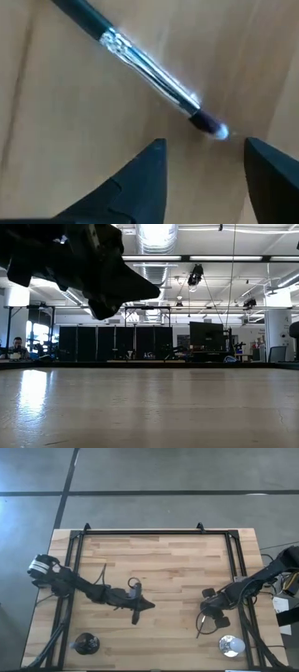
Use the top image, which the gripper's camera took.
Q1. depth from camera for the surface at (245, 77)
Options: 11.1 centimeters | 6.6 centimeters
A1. 11.1 centimeters

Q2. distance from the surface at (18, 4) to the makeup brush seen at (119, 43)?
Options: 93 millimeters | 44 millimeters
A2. 44 millimeters

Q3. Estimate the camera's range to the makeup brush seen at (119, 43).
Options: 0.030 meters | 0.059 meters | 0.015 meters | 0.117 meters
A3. 0.117 meters

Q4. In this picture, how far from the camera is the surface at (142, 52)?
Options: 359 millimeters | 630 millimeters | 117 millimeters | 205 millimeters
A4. 117 millimeters

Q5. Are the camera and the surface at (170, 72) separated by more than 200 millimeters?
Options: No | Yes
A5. No

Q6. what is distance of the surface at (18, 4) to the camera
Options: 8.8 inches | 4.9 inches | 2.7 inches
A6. 4.9 inches

